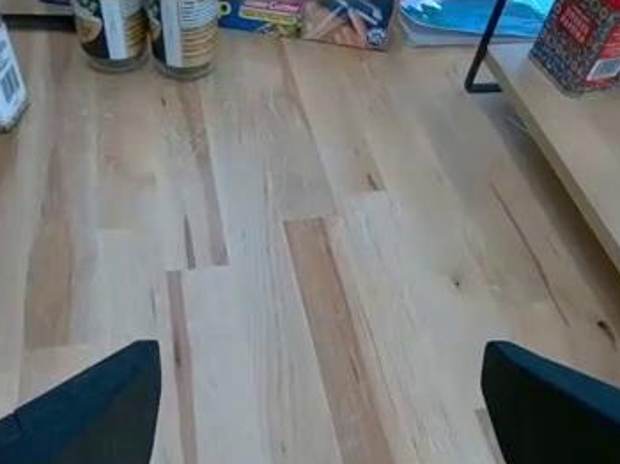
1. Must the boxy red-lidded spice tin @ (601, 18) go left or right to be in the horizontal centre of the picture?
left
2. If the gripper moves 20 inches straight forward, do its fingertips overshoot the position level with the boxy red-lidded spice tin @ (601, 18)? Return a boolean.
true
